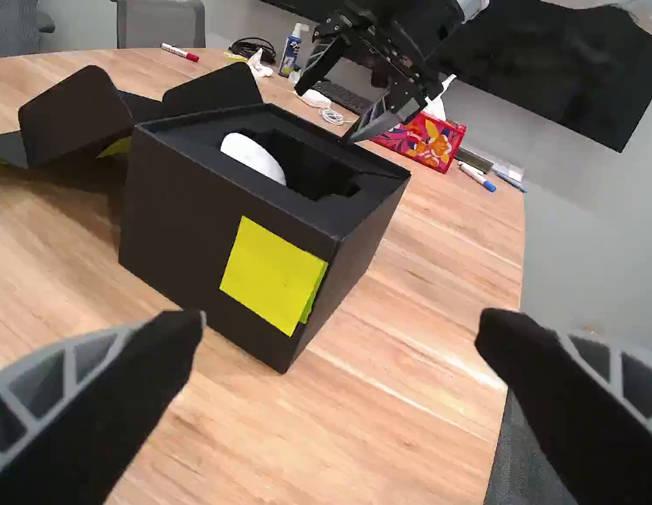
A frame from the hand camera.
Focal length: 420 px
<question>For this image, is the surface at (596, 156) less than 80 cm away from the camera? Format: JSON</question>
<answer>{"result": false}</answer>
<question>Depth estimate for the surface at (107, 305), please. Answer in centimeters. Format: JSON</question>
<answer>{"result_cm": 38.5}</answer>
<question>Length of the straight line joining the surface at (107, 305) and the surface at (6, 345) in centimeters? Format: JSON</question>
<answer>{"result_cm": 9.1}</answer>
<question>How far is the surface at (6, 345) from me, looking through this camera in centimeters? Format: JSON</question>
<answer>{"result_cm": 31.5}</answer>
